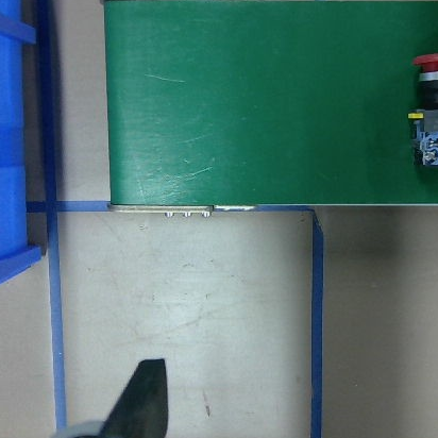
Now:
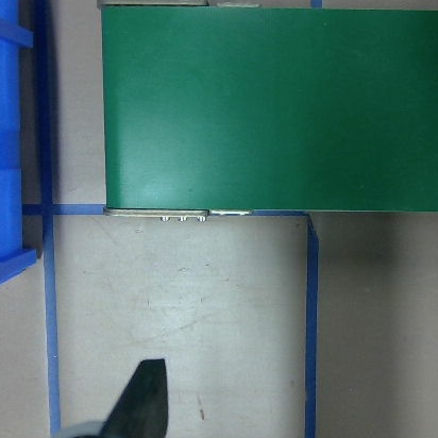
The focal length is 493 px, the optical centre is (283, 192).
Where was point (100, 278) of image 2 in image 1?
[105, 274]
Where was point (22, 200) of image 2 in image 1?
[26, 197]
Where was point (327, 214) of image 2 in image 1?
[332, 208]
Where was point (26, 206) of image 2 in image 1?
[30, 204]
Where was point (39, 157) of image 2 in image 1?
[43, 154]
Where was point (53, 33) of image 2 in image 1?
[55, 29]
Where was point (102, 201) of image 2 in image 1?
[106, 197]
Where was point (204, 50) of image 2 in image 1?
[207, 44]
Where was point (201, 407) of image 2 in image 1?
[207, 404]
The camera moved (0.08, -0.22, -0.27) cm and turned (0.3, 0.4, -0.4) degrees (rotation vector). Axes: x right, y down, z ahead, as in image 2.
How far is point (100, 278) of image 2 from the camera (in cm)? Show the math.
Same point in image 1: (105, 274)
Lens distortion: small
Corrected for the turn = (105, 274) rotated by (-0.3, -0.4, 0.4) degrees = (100, 276)
Shift in y = 276 − 278 = -2 px, too small to triangulate
Depth by eye ≈ 45.1 cm
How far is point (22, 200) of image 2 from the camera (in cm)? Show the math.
Same point in image 1: (26, 197)
Lens distortion: small
Corrected for the turn = (26, 197) rotated by (-0.3, -0.4, 0.4) degrees = (22, 198)
Shift in y = 198 − 200 = -2 px, too small to triangulate
Depth by eye ≈ 44.2 cm
